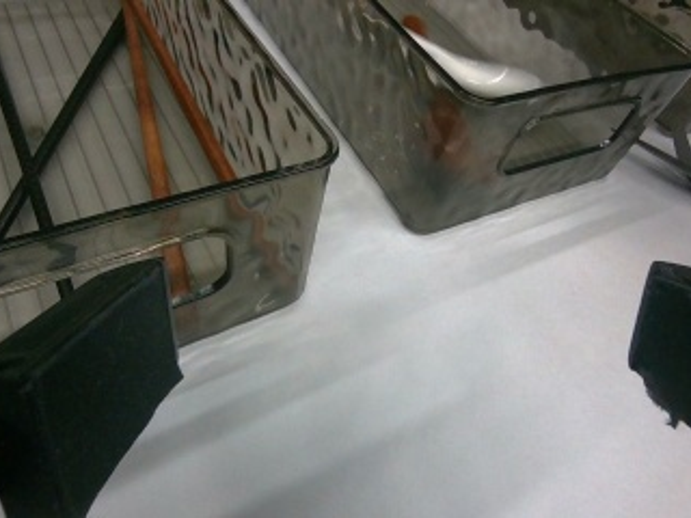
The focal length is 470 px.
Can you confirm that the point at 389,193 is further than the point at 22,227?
Yes

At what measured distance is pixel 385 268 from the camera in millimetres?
210

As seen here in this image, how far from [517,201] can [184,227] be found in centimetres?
18.2

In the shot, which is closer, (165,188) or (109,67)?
(165,188)

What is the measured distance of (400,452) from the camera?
163 millimetres

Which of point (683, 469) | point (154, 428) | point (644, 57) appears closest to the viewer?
point (154, 428)

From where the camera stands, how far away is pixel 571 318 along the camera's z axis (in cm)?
21.1

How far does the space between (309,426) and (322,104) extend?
17.7 cm

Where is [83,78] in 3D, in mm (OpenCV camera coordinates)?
(-132, -91, 238)

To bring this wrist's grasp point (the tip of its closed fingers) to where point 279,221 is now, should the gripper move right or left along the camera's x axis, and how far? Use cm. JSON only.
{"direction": "left", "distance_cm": 3.2}

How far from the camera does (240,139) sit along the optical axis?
0.669 feet

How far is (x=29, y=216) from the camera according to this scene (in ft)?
0.629

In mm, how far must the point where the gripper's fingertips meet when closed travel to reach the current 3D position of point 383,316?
83

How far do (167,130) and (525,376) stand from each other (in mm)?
202

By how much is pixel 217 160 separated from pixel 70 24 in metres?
0.147

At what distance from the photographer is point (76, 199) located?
0.662 ft

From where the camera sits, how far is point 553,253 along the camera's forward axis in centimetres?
23.3

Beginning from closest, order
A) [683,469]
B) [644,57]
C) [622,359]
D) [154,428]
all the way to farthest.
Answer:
1. [154,428]
2. [683,469]
3. [622,359]
4. [644,57]

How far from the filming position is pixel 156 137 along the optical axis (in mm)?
222

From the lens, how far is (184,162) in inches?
8.83

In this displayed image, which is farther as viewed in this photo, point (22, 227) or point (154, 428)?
point (22, 227)

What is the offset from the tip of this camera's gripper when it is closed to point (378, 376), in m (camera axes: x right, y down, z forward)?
(0.000, 0.037, 0.065)

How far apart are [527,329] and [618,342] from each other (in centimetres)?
4.4

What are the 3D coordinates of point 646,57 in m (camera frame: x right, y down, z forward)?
(0.162, -0.108, 0.245)

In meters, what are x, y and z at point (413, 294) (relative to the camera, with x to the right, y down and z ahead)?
(0.030, 0.016, 0.204)

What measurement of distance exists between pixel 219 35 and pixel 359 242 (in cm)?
10.4

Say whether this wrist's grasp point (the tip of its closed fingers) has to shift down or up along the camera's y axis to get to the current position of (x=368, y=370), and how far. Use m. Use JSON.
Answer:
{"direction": "down", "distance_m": 0.035}
